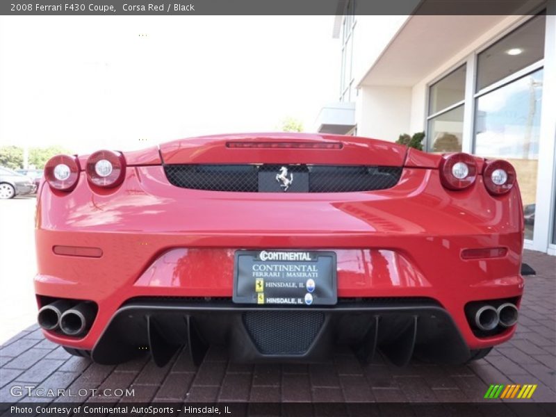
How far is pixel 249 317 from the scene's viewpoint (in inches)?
60.5

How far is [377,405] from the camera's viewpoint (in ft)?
6.06

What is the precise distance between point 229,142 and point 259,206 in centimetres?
34

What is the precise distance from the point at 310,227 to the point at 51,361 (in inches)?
71.6

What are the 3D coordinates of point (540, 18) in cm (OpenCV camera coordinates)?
(431, -312, 646)

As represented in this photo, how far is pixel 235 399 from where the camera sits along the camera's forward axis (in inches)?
73.4

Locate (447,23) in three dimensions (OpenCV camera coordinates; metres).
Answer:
(3.37, -3.69, 7.83)

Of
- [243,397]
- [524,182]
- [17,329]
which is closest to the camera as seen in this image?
[243,397]

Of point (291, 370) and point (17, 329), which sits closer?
point (291, 370)

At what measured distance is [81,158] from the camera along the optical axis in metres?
1.72

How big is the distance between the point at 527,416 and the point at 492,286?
0.69 meters

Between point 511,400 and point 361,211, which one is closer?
point 361,211

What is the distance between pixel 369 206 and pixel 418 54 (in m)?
9.61

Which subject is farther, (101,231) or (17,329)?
(17,329)

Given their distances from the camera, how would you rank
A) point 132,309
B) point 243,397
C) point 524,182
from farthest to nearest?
point 524,182, point 243,397, point 132,309

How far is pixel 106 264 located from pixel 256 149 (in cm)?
76

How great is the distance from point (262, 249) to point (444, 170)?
88cm

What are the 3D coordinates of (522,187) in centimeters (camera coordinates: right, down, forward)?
(423, -37, 679)

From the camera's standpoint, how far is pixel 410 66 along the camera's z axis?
10797 mm

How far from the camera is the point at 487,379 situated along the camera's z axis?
212 cm

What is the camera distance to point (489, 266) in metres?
1.62

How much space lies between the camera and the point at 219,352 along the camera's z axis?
90.3 inches

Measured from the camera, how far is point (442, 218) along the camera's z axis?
160cm
